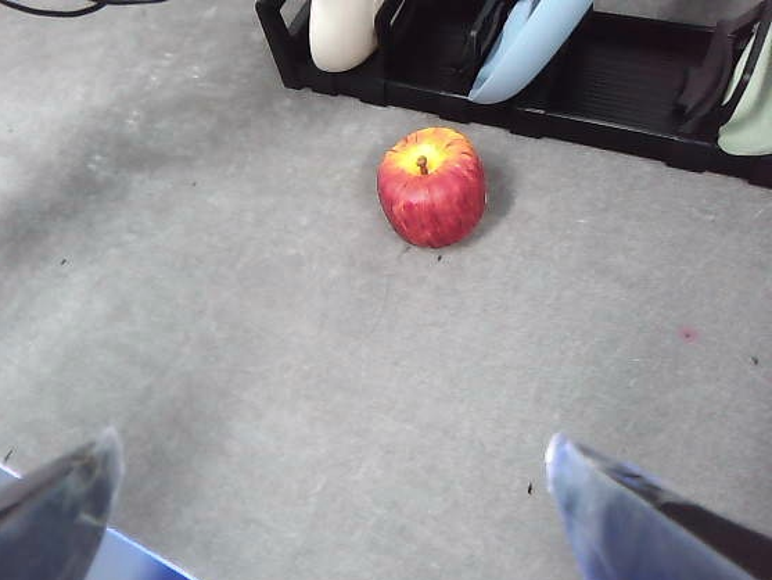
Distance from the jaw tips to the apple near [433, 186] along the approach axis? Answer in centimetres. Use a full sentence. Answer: To be level with the apple near [433, 186], the gripper must still advance 27.3cm.
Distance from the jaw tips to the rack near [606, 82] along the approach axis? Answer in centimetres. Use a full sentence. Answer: To be level with the rack near [606, 82], the gripper must still advance 37.7cm.
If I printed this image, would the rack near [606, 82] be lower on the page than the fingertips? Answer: No.
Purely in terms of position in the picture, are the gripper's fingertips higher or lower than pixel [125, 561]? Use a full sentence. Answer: The gripper's fingertips are higher in the picture.
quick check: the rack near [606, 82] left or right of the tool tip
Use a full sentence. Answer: In this image, the rack near [606, 82] sits on the gripper's right.
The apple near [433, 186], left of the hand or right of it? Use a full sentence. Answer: The side of the gripper that the apple near [433, 186] is on is the right.
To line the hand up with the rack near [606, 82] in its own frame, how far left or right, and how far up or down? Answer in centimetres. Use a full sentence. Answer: Aligning the claw with the rack near [606, 82] in the end effector's frame takes 19.6cm to the right and 7.5cm up.
